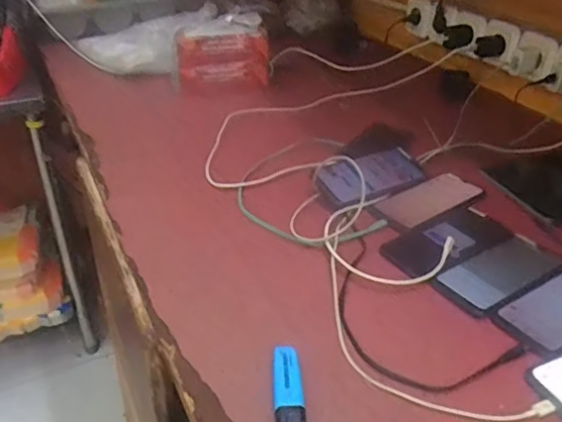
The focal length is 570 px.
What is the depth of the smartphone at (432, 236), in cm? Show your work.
Edges: (379, 250), (512, 234)
Physical size parallel to the image plane ≈ 16.8 cm
Apparent size = √((512 - 379)² + (250 - 234)²) = 134 px
Depth = focal length × physical size / apparent size = 570 × 16.8 / 134 = 71.5 cm
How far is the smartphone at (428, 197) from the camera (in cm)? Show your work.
Edges: (373, 208), (483, 191)
Physical size parallel to the image plane ≈ 15.5 cm
Apparent size = √((483 - 373)² + (208 - 191)²) = 111 px
Depth = focal length × physical size / apparent size = 570 × 15.5 / 111 = 79.6 cm
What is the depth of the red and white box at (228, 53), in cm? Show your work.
Edges: (175, 53), (270, 53)
Physical size parallel to the image plane ≈ 18.6 cm
Apparent size = 270 - 175 = 95 px
Depth = focal length × physical size / apparent size = 570 × 18.6 / 95 = 111.6 cm
